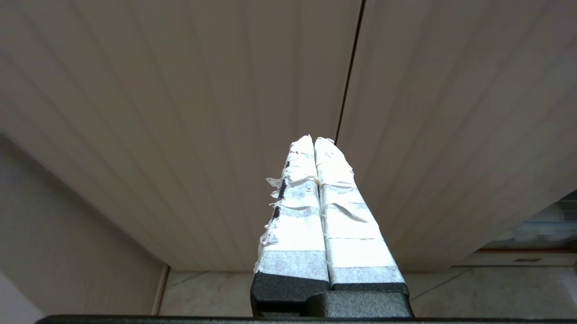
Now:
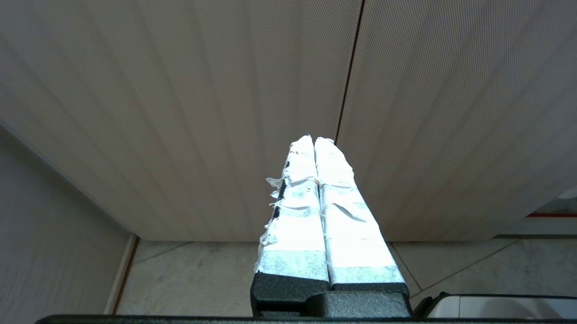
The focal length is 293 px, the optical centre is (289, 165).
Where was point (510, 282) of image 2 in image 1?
[461, 303]
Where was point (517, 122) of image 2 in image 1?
[438, 214]
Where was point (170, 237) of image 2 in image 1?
[196, 268]
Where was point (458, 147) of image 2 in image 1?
[403, 224]
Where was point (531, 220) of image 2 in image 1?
[479, 254]
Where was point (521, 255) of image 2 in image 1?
[471, 281]
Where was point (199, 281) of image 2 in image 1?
[219, 302]
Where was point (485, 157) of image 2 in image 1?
[424, 228]
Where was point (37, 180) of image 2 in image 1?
[112, 239]
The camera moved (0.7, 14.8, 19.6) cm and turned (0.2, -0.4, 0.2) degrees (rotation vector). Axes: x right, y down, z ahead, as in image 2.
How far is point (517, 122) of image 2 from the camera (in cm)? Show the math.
In image 1: (438, 214)
Lens distortion: small
With the camera's turn undone = (438, 214) rotated by (-0.2, 0.4, -0.2) degrees = (441, 215)
Shift in y = 215 − 122 = 93 px
Pixels from centre = 215 − 165 = 50 px
Depth = (focal length × move down − pixels from centre × move ahead) / shift = (293 × 14.8 − 50 × 19.6) / 93 = (4336.4 − 980) / 93 = 3356.4 / 93 = 36.1 cm
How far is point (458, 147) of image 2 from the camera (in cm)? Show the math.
In image 1: (403, 224)
Lens distortion: small
With the camera's turn undone = (403, 224) rotated by (-0.2, 0.4, -0.2) degrees = (406, 225)
Shift in y = 225 − 147 = 78 px
Pixels from centre = 225 − 165 = 60 px
Depth = (focal length × move down − pixels from centre × move ahead) / shift = (293 × 14.8 − 60 × 19.6) / 78 = (4336.4 − 1176) / 78 = 3160.4 / 78 = 40.5 cm
